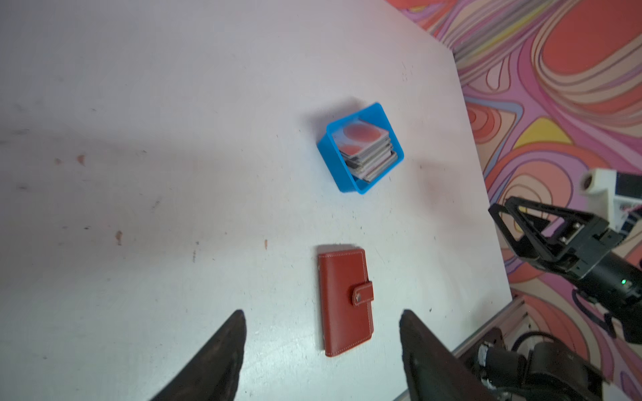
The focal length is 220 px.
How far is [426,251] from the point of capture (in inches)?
16.27

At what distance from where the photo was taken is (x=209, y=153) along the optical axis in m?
0.232

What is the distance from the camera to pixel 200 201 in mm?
218

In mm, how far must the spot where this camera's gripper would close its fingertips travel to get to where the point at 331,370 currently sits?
217

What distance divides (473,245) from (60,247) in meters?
0.657

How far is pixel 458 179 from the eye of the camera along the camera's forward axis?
0.549m

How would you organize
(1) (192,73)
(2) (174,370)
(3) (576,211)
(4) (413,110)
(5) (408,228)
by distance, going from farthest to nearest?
(4) (413,110) → (5) (408,228) → (3) (576,211) → (1) (192,73) → (2) (174,370)

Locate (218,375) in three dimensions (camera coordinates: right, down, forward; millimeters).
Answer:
(-34, 54, 72)

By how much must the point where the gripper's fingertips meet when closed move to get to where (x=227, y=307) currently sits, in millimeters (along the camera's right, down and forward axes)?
(-90, 47, 119)

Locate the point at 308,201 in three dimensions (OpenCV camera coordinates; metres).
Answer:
(-0.019, 0.005, 0.289)

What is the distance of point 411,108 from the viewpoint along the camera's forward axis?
1.600ft

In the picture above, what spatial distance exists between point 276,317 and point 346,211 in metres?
0.156

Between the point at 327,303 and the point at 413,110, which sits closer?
the point at 327,303

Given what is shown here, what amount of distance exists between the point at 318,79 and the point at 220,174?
0.209 metres

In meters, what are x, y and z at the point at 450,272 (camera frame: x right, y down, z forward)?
(0.254, 0.140, 0.447)

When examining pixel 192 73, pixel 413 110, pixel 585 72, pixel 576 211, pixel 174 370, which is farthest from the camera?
pixel 585 72

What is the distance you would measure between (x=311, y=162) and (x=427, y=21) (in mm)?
613

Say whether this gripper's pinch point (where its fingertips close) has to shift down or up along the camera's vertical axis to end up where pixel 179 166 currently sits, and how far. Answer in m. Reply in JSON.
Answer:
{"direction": "up", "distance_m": 0.078}

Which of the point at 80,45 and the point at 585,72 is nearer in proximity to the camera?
the point at 80,45

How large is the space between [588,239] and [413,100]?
0.363 m

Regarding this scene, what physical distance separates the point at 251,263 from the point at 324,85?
0.868ft

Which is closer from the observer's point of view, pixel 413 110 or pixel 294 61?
pixel 294 61

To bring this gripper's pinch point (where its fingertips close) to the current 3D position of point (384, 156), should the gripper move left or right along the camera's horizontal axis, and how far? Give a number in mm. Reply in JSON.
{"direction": "right", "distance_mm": 92}

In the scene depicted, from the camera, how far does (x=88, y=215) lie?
0.173m

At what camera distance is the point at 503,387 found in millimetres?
381

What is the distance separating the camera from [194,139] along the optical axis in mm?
227

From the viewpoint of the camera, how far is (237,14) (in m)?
0.285
